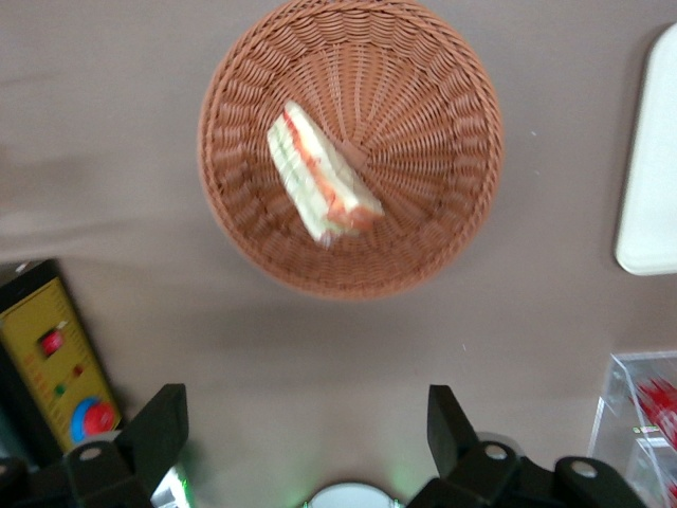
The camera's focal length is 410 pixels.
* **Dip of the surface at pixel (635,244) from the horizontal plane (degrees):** 3
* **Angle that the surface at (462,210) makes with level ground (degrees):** 58
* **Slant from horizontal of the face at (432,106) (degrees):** 4
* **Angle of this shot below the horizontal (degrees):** 67
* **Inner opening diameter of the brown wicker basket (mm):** 275
